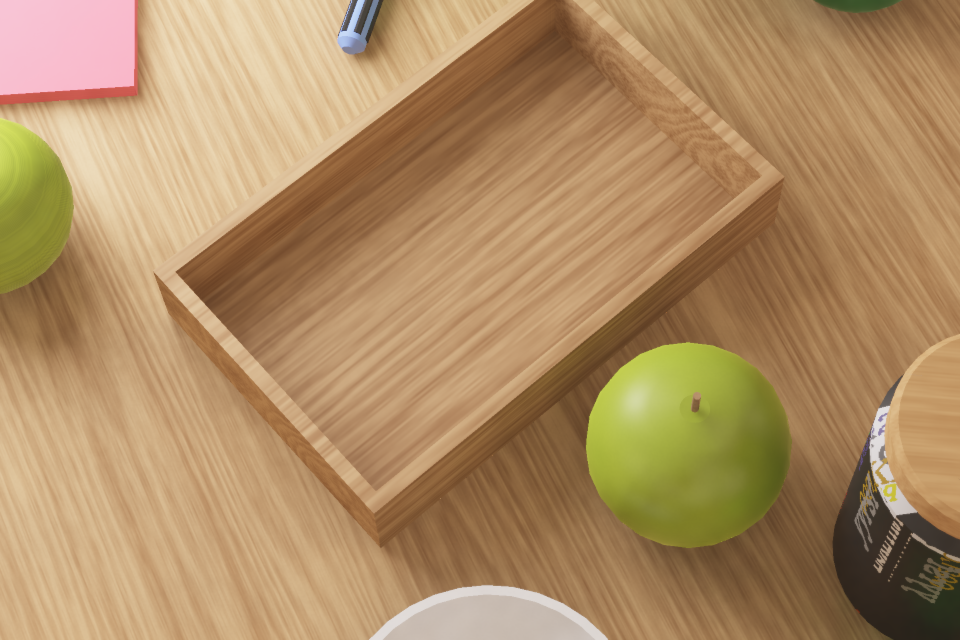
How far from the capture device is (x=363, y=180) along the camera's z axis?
29.73 inches

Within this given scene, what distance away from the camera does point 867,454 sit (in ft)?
2.027

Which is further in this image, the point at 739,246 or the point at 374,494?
the point at 739,246

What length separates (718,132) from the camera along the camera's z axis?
2.379ft

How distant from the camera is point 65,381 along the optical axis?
728 mm

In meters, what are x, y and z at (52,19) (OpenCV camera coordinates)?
(-0.158, -0.111, 0.783)

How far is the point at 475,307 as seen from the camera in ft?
2.404

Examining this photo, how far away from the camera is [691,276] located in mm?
724

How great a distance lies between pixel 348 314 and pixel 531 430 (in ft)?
0.250

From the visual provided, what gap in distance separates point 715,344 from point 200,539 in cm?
18.7

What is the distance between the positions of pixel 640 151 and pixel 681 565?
0.507ft

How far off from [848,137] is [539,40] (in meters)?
0.118

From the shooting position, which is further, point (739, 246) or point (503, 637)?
point (739, 246)

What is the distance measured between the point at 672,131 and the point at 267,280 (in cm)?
15.3

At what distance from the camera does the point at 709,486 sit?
2.133 feet

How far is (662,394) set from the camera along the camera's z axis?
65.6 cm

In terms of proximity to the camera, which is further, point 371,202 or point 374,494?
point 371,202

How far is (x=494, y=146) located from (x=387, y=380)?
0.098m

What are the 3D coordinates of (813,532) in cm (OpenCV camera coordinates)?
(11.0, 7.0, 69.8)

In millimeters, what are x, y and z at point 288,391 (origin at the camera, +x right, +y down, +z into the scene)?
(-65, 24, 721)

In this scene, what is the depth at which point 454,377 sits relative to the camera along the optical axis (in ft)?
2.368
